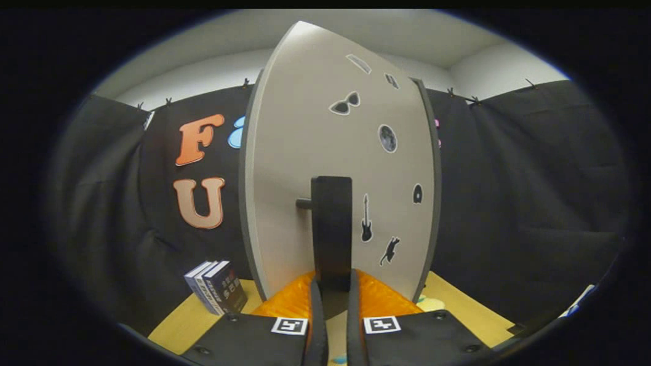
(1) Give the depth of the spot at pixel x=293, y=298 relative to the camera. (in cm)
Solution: 9.6cm
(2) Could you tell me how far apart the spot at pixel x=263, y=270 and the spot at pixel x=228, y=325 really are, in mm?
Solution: 60mm
